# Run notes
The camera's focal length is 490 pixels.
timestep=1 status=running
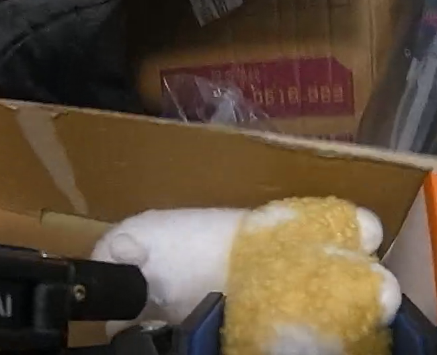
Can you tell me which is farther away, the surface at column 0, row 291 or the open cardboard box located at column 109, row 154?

open cardboard box located at column 109, row 154

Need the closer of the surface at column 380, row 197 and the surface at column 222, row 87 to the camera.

surface at column 380, row 197

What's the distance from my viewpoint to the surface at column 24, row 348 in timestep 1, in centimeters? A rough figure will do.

8

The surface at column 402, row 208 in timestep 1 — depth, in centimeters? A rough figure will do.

20

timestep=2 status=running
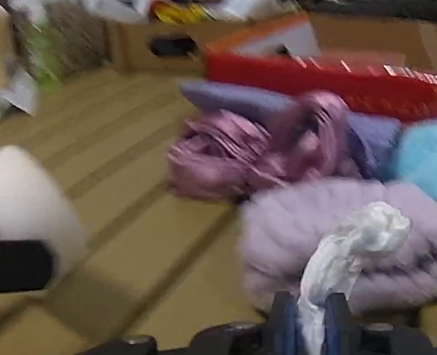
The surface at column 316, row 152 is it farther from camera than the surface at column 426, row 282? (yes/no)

Yes.

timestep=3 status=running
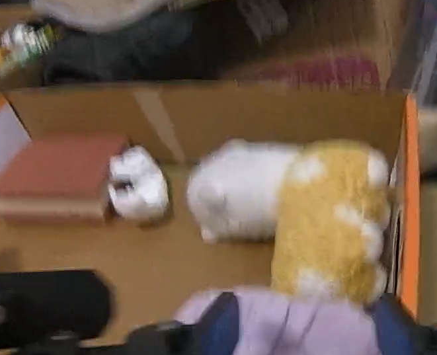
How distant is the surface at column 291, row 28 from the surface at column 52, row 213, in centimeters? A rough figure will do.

29

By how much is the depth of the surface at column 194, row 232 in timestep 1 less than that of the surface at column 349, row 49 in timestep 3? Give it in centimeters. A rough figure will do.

27

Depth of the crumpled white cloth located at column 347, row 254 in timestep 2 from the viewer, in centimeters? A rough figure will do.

15

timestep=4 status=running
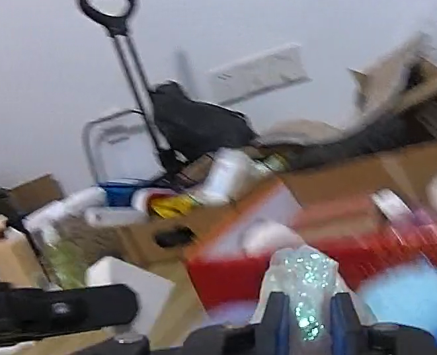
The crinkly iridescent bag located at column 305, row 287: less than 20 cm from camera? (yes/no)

Yes.

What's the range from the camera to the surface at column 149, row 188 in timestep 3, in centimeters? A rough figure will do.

33

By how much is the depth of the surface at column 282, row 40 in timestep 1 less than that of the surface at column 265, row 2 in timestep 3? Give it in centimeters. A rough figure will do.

13

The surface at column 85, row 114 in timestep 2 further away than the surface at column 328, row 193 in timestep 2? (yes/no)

Yes.

